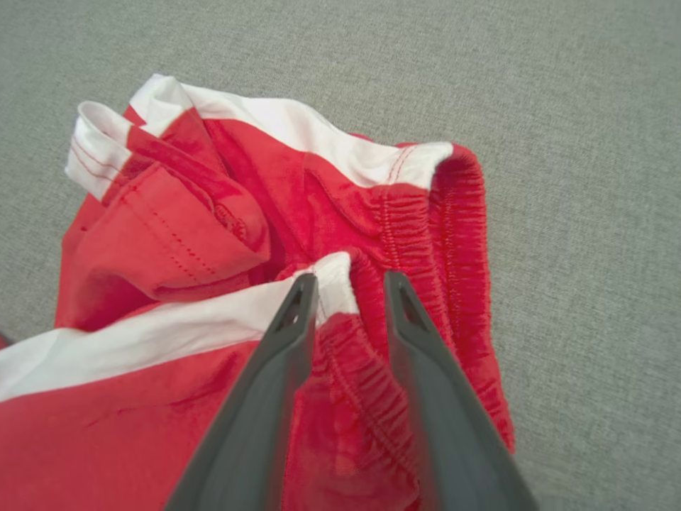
What margin of depth does pixel (586, 260) have over pixel (230, 248) in centimetres? -> 2
What margin of depth does pixel (375, 41) have over pixel (81, 353) in centimetres? -> 6
What margin of depth does pixel (259, 17) have over pixel (647, 74) in centimetres? -> 3
Any idea how far pixel (81, 353) is from pixel (375, 41) in centimetres? -> 19
